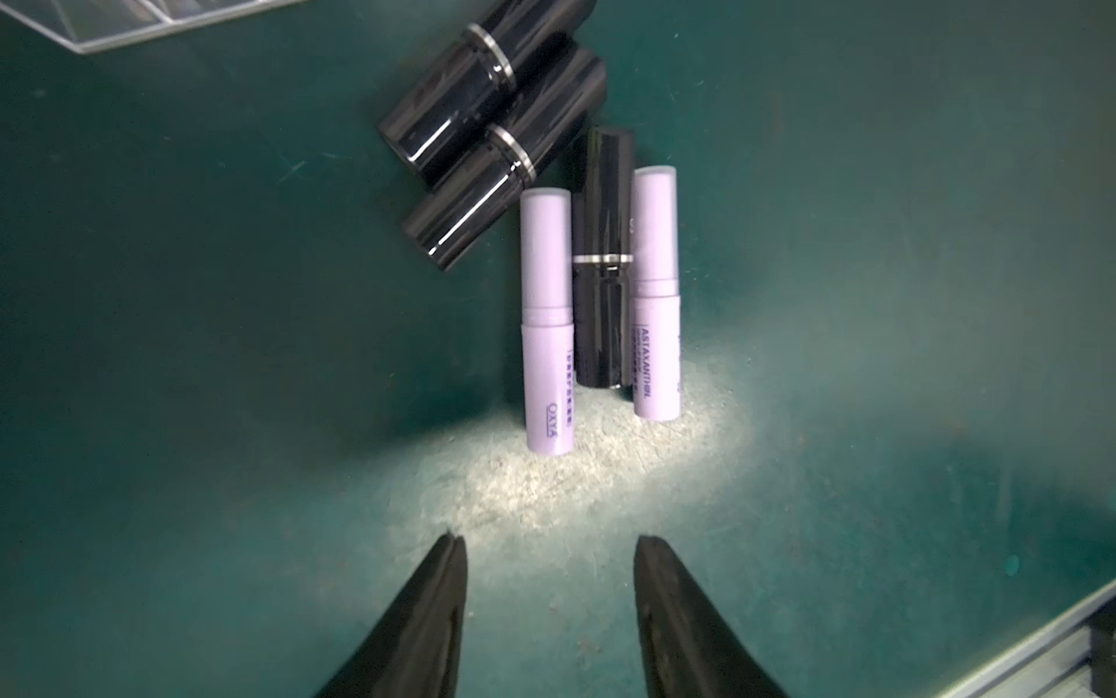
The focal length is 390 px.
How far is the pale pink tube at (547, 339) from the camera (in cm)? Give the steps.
Real size ≈ 8.1 cm
Edges: (545, 188), (549, 454)
Apparent size = √((549 − 545)² + (454 − 188)²) = 266 px
Depth = focal length × real size ÷ apparent size = 390 × 8.1 ÷ 266 = 11.9 cm
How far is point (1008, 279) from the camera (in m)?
0.192
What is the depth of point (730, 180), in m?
0.150
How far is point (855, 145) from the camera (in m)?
0.161
